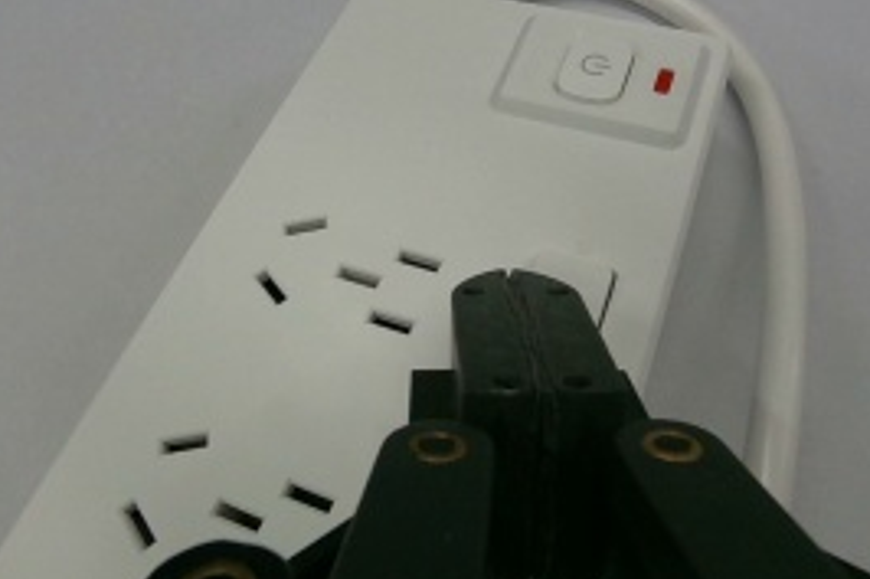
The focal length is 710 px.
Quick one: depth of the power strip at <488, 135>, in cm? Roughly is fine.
approximately 14 centimetres

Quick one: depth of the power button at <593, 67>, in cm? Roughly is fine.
approximately 14 centimetres

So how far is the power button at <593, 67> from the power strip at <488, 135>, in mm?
approximately 26 millimetres

